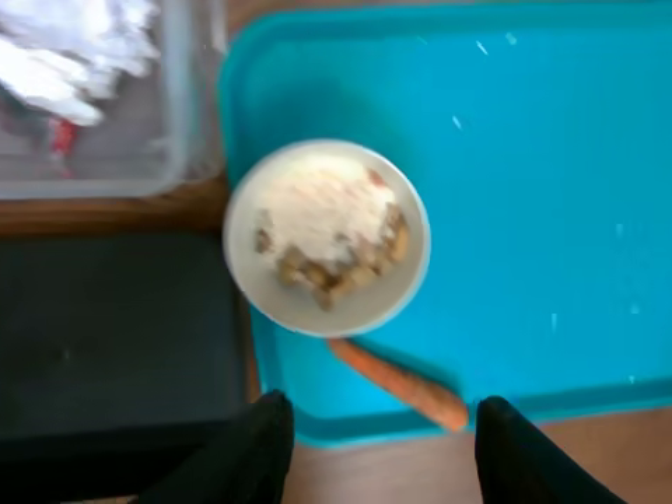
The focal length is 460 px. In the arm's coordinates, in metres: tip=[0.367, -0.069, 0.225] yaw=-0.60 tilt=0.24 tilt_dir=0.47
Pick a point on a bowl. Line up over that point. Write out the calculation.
Bowl: at (326, 238)
Where the gripper would land: (348, 228)
Offset right in the picture ≈ -0.015 m
Offset up in the picture ≈ -0.007 m
Picture right, in the arm's axes = (cos(yaw), sin(yaw)) = (cos(-0.60), sin(-0.60)) = (0.825, -0.565)
Picture up, in the arm's axes = (-sin(yaw), cos(yaw)) = (0.565, 0.825)
Move = offset right × picture right + offset up × picture up = -0.015 × (0.825, -0.565) + (-0.007) × (0.565, 0.825) = (-0.016, 0.003) m
Goal = tip + move = (0.367, -0.069) + (-0.016, 0.003) = (0.351, -0.066) m
Distance to move = √((-0.016)² + 0.003²) = 0.016 m
Lined up to begin with (within 0.02 m)? 0.016 < 0.02, so yes
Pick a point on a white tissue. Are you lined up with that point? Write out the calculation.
White tissue: at (80, 52)
Where the gripper would land: (348, 228)
Offset right in the picture ≈ -0.142 m
Offset up in the picture ≈ 0.101 m
Picture right, in the arm's axes = (cos(yaw), sin(yaw)) = (cos(-0.60), sin(-0.60)) = (0.825, -0.565)
Picture up, in the arm's axes = (-sin(yaw), cos(yaw)) = (0.565, 0.825)
Move = offset right × picture right + offset up × picture up = -0.142 × (0.825, -0.565) + 0.101 × (0.565, 0.825) = (-0.060, 0.164) m
Goal = tip + move = (0.367, -0.069) + (-0.060, 0.164) = (0.307, 0.095) m
Distance to move = √((-0.060)² + 0.164²) = 0.175 m
Lined up (within 0.02 m)? 0.175 ≥ 0.02, so no
